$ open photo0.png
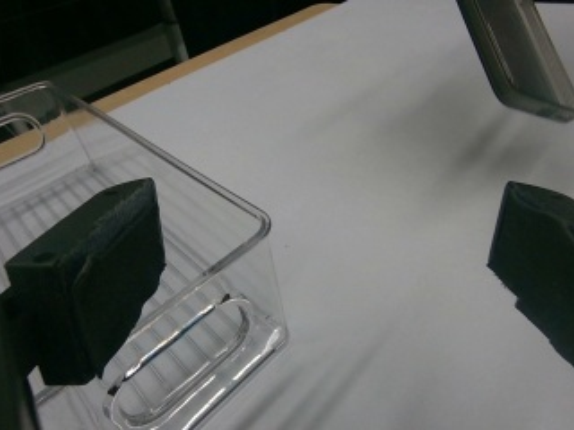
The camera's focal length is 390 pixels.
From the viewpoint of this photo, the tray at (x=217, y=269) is 13cm away.
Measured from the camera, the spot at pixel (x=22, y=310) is 6cm away.
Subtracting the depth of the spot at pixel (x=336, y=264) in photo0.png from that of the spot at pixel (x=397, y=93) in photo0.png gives 14cm.
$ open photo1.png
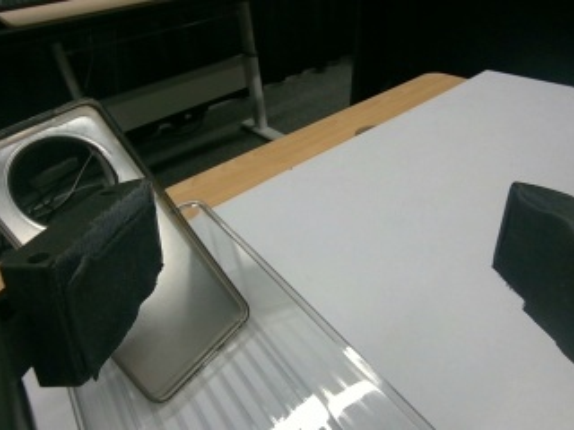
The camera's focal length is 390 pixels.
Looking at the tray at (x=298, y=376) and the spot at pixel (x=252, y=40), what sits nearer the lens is the tray at (x=298, y=376).
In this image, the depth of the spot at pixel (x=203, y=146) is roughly 187cm.
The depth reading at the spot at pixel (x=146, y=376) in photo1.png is 22cm.
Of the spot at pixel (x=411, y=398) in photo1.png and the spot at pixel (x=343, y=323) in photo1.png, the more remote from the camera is the spot at pixel (x=343, y=323) in photo1.png.
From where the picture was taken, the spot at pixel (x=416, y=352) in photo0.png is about 17cm away.
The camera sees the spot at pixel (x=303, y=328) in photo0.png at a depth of 19cm.
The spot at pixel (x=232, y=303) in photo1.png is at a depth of 25cm.
